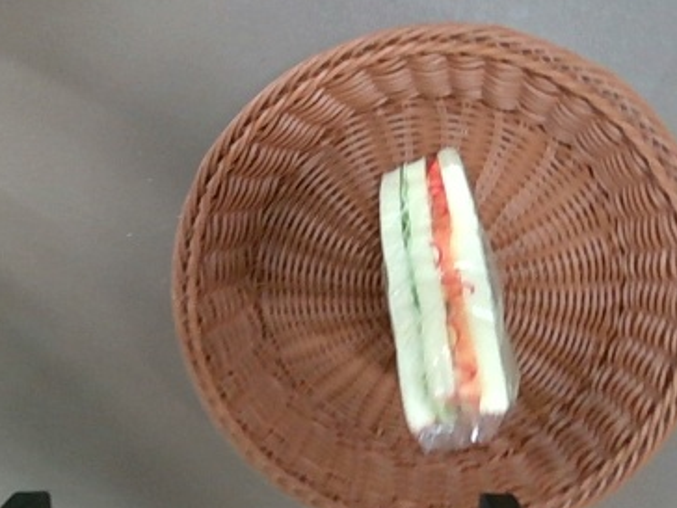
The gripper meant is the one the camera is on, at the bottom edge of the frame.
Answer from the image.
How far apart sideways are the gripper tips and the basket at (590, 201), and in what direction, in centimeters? 16.4cm to the right
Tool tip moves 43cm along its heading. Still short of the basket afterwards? No
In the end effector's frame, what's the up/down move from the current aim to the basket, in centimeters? 5.0cm up
